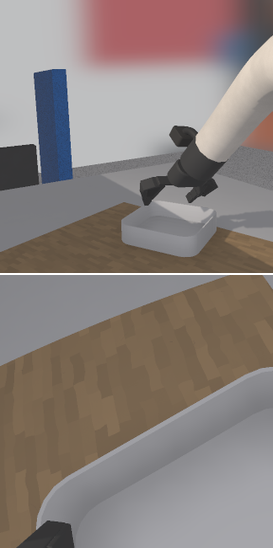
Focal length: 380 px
Query: Figure out whether pixel (x=122, y=431) or the tray at (x=240, y=510) is nearer the camera.
Result: The tray at (x=240, y=510)
Query: Would pixel (x=67, y=429) be farther from the viewpoint than pixel (x=235, y=476)?
Result: Yes
Query: Tell me which of pixel (x=177, y=351) and pixel (x=153, y=490) sits nearer to the lens.
Result: Pixel (x=153, y=490)
Query: Determine whether pixel (x=139, y=385) is positioned at a distance of less than 20 inches from the camera.
Result: Yes
Query: How far is it from the tray at (x=240, y=510) over to pixel (x=122, y=431)?
Result: About 3.4 inches
Query: Determine the distance from pixel (x=139, y=385) to pixel (x=177, y=351).
Result: About 1.4 inches
